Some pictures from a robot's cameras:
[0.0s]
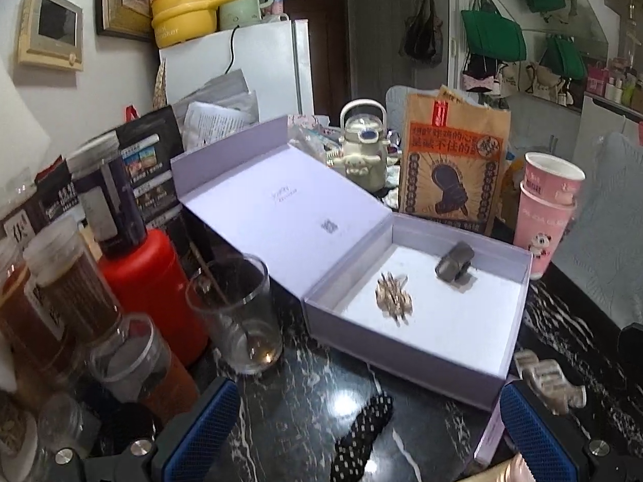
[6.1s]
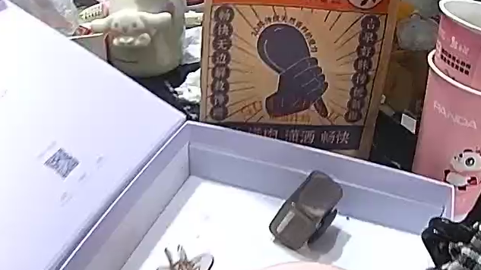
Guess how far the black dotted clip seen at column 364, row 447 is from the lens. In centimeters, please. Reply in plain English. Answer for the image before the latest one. The z-distance from the camera to the black dotted clip seen at column 364, row 447 is 25.9 centimetres.
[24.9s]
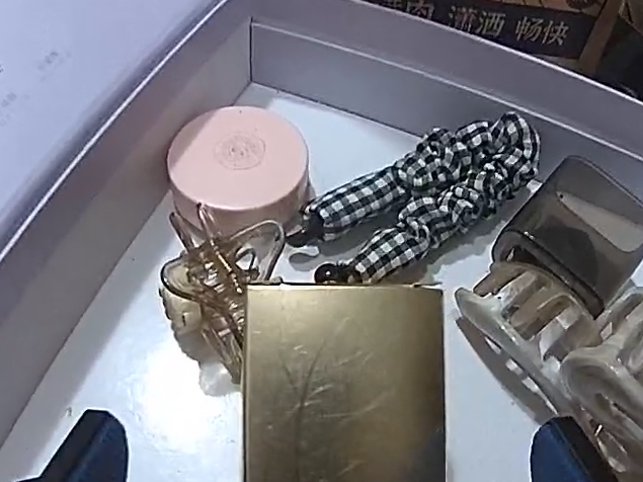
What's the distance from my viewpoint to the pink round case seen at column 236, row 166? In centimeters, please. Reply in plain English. Measured from the camera, the pink round case seen at column 236, row 166 is 21.4 centimetres away.
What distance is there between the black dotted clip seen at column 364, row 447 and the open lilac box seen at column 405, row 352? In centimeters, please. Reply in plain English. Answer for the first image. The Euclidean distance from the black dotted clip seen at column 364, row 447 to the open lilac box seen at column 405, row 352 measures 10.0 centimetres.
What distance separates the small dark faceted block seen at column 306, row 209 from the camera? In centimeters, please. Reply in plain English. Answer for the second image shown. The distance between the lens and the small dark faceted block seen at column 306, row 209 is 32.8 centimetres.
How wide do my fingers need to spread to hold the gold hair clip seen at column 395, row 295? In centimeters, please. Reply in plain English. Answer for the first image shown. To grasp the gold hair clip seen at column 395, row 295, the gripper must open about 4.2 centimetres.
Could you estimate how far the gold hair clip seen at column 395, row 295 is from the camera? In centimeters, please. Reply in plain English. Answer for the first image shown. From the look of it, the gold hair clip seen at column 395, row 295 is 39.1 centimetres from the camera.
